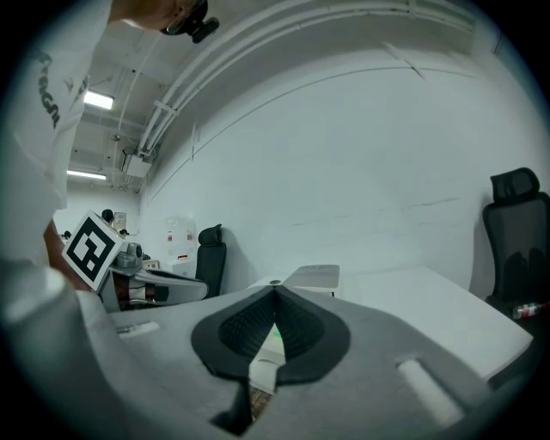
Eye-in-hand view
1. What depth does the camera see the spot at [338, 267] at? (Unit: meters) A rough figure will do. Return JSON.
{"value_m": 0.52}
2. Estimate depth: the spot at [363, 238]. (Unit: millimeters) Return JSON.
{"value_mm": 577}
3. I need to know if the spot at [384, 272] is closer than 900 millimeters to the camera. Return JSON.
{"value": true}
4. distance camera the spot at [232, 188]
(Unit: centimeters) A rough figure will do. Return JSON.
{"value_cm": 101}
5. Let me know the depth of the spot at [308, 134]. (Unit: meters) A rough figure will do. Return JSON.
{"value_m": 0.73}
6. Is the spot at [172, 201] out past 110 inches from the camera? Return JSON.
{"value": false}
